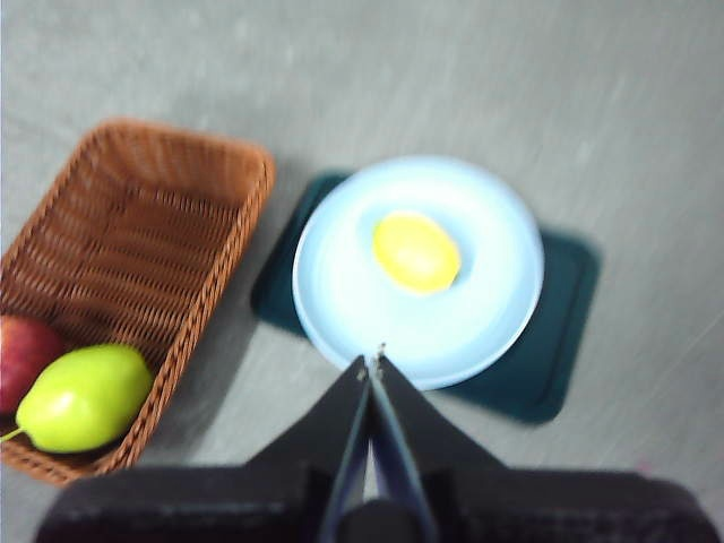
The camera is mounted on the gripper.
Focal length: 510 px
[request] What's the camera depth reading for the spot at pixel [480, 140]? (in cm) Reply in plain English.
[reply] 49.7 centimetres from the camera.
[request] As seen in the photo, which lies farther from the camera: the spot at pixel [326, 54] or the plate at [498, 311]? Reply in plain English.
[reply] Probably the spot at pixel [326, 54].
[request] Find out if the spot at pixel [85, 372] is farther than 18 centimetres from the camera
[reply] Yep.
